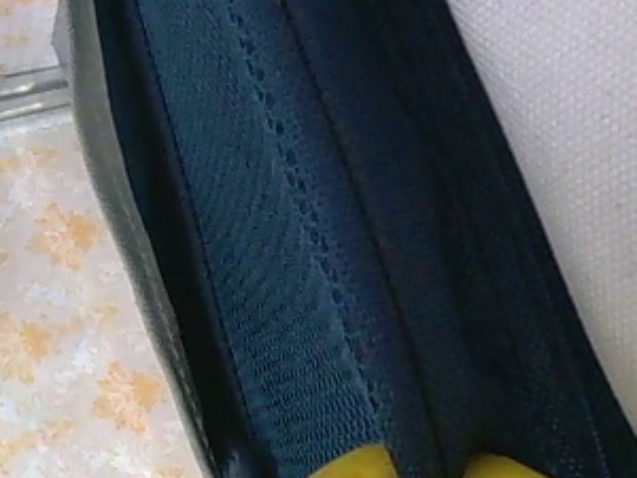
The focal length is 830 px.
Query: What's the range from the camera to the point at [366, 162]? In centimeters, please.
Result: 8.5 centimeters
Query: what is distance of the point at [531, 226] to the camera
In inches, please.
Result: 3.4 inches
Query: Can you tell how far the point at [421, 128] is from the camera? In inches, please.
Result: 3.6 inches
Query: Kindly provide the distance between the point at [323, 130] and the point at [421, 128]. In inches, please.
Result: 0.5 inches
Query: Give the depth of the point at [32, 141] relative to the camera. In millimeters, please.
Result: 732 millimeters
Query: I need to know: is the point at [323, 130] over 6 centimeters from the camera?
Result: yes
